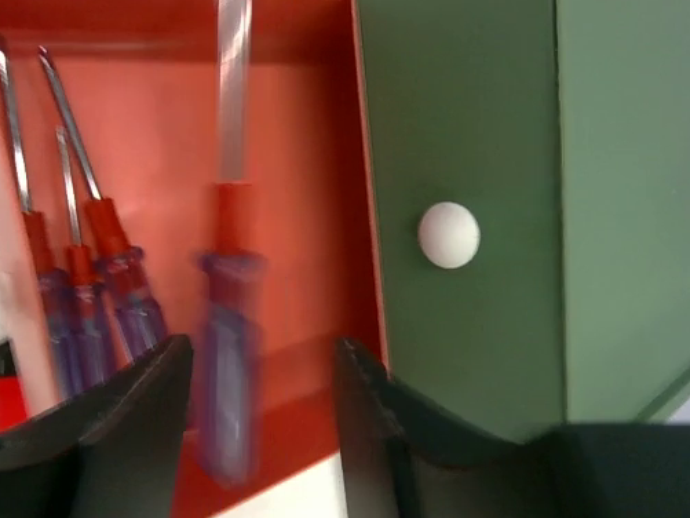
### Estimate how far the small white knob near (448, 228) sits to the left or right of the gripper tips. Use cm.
right 5.9 cm

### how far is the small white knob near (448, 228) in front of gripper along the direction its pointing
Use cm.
around 4.1 cm

